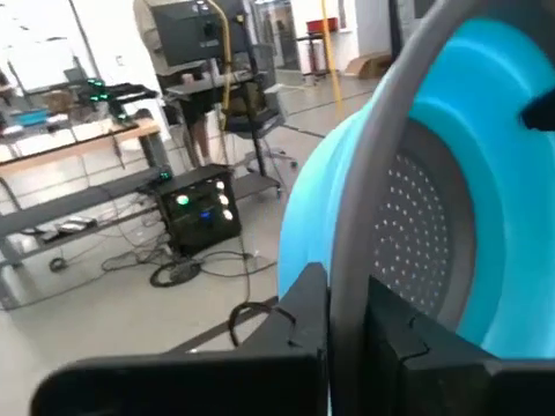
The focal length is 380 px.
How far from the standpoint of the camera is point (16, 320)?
7.468 ft

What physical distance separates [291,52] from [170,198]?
12.639 feet

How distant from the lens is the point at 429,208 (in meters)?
0.188

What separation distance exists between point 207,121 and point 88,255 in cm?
133.9

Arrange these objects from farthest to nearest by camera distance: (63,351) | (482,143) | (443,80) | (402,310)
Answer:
1. (63,351)
2. (482,143)
3. (443,80)
4. (402,310)

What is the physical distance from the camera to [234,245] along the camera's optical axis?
2563 mm

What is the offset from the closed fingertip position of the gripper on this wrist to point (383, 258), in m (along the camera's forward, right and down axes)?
(0.061, 0.032, 0.003)

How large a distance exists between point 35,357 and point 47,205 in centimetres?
92.7

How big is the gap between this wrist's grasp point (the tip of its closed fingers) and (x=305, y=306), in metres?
0.035

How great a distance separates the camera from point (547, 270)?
0.611ft

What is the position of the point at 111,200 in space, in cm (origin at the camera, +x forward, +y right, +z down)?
(250.9, -108.0, -4.8)

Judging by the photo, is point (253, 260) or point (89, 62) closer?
point (253, 260)

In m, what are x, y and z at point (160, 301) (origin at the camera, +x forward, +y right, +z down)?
(2.170, -0.666, 0.532)

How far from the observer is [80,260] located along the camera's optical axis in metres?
2.779

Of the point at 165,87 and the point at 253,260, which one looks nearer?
the point at 253,260

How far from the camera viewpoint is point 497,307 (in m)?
0.195

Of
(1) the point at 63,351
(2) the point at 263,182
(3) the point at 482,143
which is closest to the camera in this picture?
(3) the point at 482,143

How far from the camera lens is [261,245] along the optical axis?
2495 millimetres

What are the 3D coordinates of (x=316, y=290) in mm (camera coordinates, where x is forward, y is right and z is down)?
(84, 9, 19)

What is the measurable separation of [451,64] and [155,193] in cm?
242.1

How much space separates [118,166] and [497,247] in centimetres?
280.3

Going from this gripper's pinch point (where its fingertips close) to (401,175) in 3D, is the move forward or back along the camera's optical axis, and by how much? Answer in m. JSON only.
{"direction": "forward", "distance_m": 0.068}

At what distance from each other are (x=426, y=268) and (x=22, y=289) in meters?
3.009

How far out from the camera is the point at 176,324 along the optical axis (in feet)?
6.447

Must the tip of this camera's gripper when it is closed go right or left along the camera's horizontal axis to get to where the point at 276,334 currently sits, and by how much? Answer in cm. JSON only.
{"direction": "left", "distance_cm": 1.7}

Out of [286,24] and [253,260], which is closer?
[253,260]

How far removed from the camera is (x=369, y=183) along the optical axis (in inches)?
3.27
